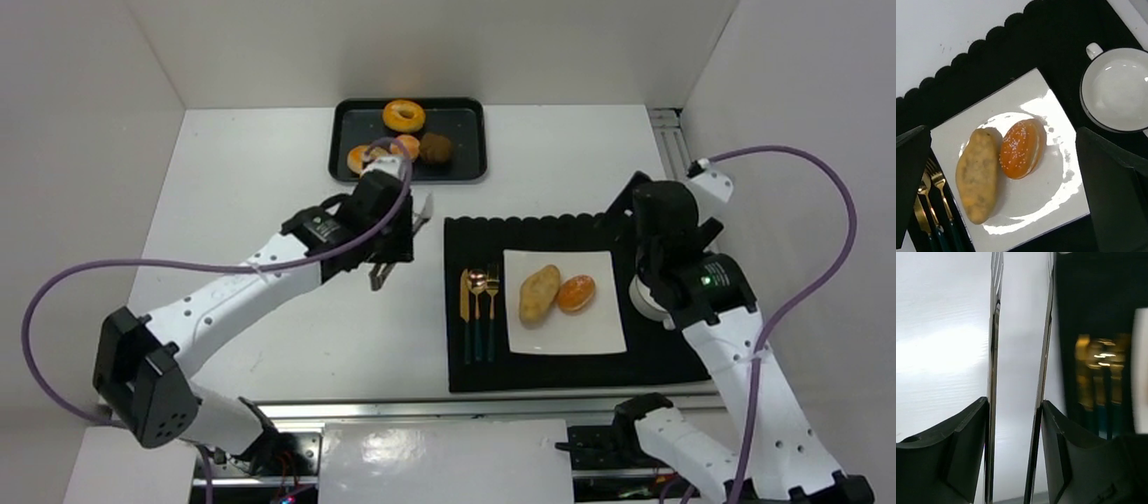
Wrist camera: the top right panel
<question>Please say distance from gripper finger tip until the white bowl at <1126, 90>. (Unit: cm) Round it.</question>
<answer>25 centimetres</answer>
